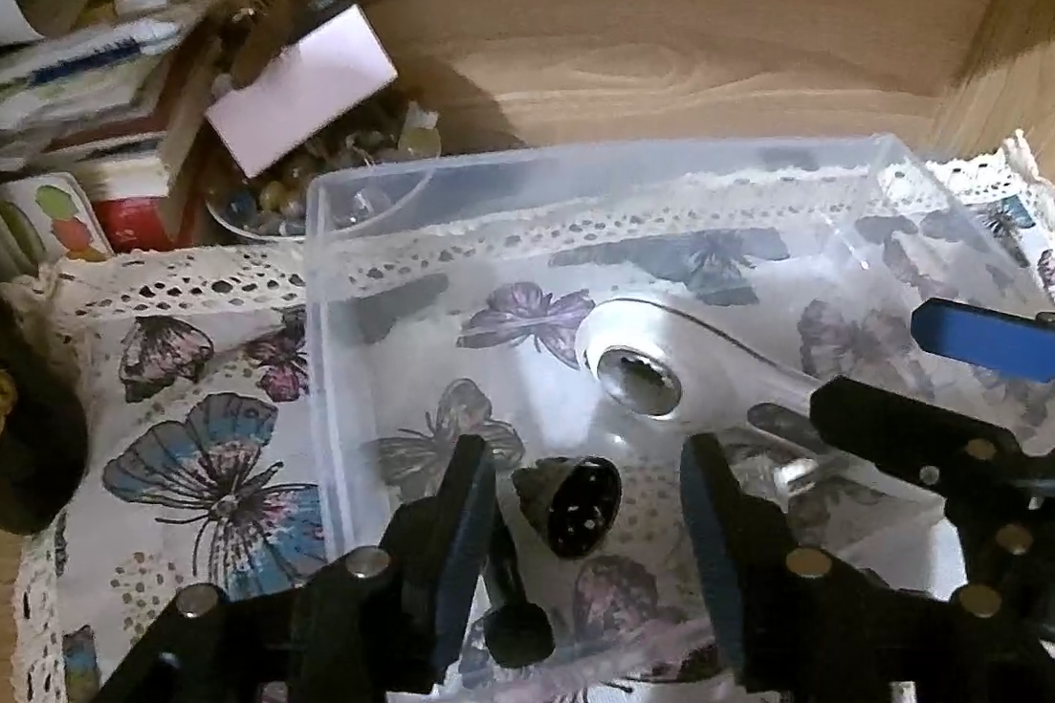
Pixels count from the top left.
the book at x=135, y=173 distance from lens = 15.2cm
